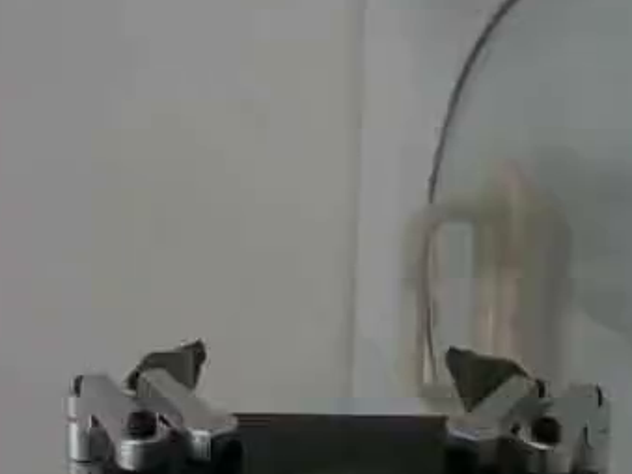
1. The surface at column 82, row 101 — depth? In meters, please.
0.541 meters.
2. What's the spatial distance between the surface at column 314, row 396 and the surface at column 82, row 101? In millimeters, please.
371 millimeters or so.
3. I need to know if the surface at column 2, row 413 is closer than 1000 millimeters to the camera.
Yes.
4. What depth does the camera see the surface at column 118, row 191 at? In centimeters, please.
I'd estimate 56.5 centimeters.
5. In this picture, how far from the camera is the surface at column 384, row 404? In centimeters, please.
The surface at column 384, row 404 sits about 55.8 centimeters away.
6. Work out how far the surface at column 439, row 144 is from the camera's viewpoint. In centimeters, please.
Close to 38.8 centimeters.
